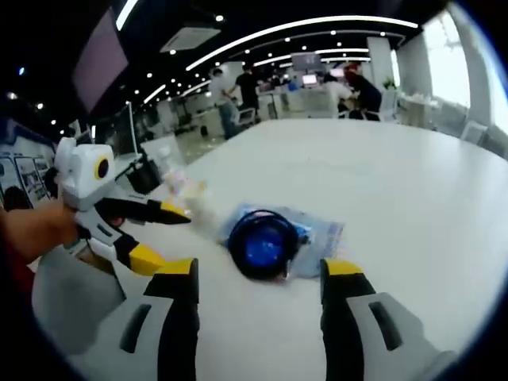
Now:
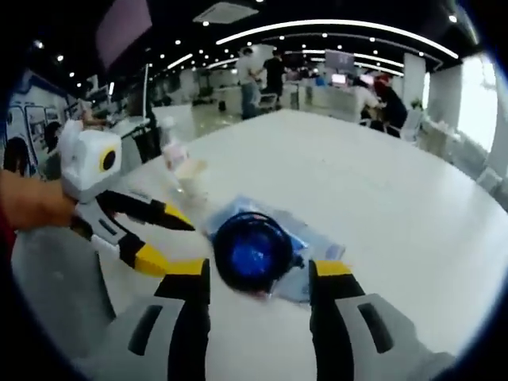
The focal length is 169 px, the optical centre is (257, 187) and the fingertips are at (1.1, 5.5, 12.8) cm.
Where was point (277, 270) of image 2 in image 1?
[288, 252]
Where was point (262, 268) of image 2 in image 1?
[275, 256]
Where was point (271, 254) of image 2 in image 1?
[281, 243]
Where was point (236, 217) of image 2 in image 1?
[243, 220]
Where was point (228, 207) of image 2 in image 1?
[234, 214]
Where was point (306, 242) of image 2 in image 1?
[309, 226]
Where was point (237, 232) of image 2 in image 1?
[247, 233]
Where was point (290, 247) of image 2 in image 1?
[295, 234]
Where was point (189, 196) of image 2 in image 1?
[197, 214]
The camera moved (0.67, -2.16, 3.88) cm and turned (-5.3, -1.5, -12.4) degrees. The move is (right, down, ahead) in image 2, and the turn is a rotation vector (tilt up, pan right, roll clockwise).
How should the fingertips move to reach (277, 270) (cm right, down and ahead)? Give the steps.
Same point in image 1: (288, 252)
Lens distortion: small
Without the rotation = (288, 252) rotated by (5.3, 1.5, 12.4) degrees = (279, 240)
Shift in y = 240 − 270 = -30 px
Pixels from centre = 240 − 187 = 53 px
Depth = (focal length × move down − pixels from centre × move ahead) / shift = (169 × (-2.16) − 53 × 3.88) / (-30) = (-365.04 − 205.64) / (-30) = -570.68 / (-30) = 19.0 cm
Right of the camera ≈ 2.5 cm
Down from the camera ≈ 10.2 cm
From the fingertips = (right, down, depth) − fingertips = (2.5, 10.2, 19.0) − (1.1, 5.5, 12.8) = (1.4, 4.7, 6.2) cm
Would the fingertips close on that exact spot? no
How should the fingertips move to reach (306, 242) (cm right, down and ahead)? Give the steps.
Same point in image 1: (309, 226)
Lens distortion: small
Without the rotation = (309, 226) rotated by (5.3, 1.5, 12.4) degrees = (305, 221)
Shift in y = 221 − 242 = -21 px
Pixels from centre = 221 − 187 = 34 px
Depth = (focal length × move down − pixels from centre × move ahead) / shift = (169 × (-2.16) − 34 × 3.88) / (-21) = (-365.04 − 131.92) / (-21) = -496.96 / (-21) = 23.7 cm
Right of the camera ≈ 7.5 cm
Down from the camera ≈ 8.3 cm
From the fingertips = (right, down, depth) − fingertips = (7.5, 8.3, 23.7) − (1.1, 5.5, 12.8) = (6.4, 2.8, 10.9) cm
Would the fingertips close on that exact spot? no
